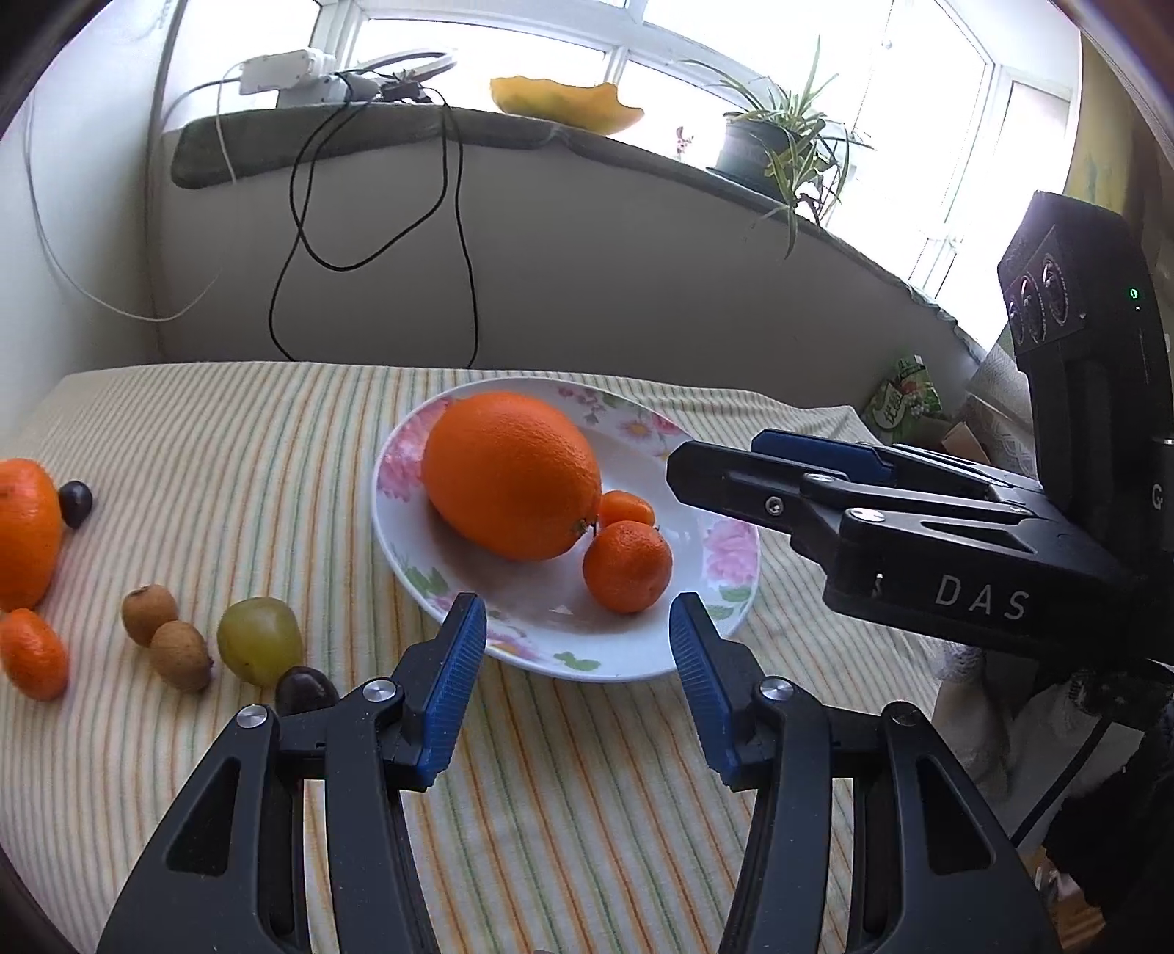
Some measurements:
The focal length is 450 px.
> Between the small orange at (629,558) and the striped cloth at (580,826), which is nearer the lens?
The striped cloth.
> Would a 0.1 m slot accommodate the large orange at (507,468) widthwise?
Yes.
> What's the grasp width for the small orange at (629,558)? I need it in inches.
1.4 in.
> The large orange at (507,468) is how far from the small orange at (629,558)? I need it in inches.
2.2 in.
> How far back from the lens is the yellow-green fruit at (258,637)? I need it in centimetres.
11.6 cm.
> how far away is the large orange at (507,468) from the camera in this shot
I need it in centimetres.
15.5 cm.
